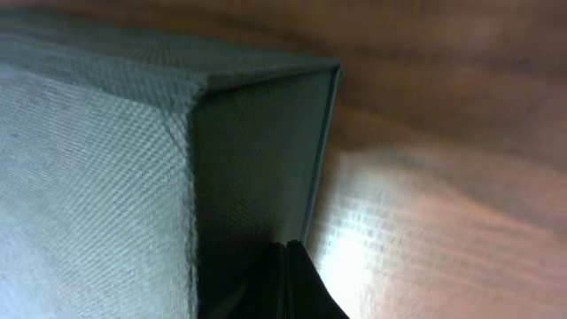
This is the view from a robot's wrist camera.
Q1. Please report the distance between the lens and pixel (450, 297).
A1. 0.119 m

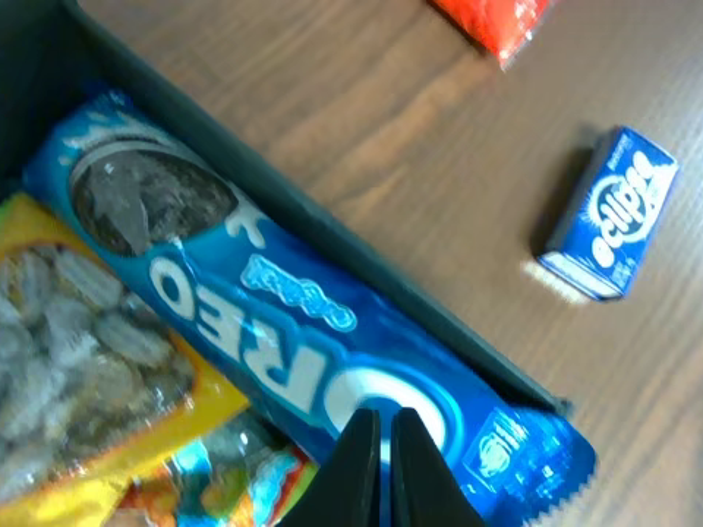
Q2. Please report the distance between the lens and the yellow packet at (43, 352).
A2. 0.145 m

